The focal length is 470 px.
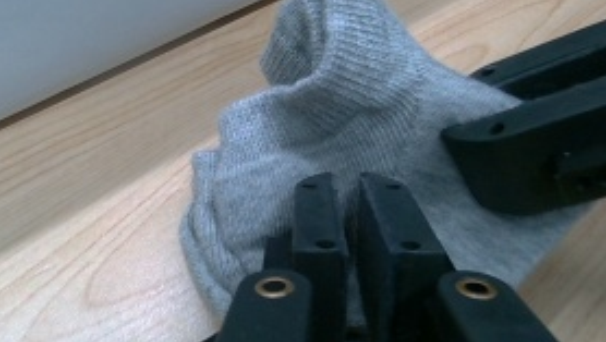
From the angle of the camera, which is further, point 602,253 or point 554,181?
point 602,253

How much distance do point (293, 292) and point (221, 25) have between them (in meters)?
0.137

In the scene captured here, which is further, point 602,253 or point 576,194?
point 602,253

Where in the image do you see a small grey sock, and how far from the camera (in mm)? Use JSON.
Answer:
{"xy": [352, 131], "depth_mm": 90}

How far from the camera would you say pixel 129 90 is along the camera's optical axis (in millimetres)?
157

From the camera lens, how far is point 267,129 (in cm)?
9.1

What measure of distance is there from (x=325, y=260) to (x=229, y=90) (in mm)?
101

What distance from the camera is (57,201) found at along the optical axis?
131 millimetres

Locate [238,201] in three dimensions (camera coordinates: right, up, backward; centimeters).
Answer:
(-1.2, -0.6, -8.9)

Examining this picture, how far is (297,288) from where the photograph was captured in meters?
0.064

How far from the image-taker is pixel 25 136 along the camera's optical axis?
0.474 feet

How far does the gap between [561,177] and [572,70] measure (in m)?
0.023

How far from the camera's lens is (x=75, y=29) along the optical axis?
0.458 feet

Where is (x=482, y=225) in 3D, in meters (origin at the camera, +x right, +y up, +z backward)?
(0.036, -0.011, -0.094)

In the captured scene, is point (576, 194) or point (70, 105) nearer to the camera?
point (576, 194)

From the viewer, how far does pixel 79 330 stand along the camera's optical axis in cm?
10.9

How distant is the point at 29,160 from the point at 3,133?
0.015m

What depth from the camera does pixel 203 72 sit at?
162mm
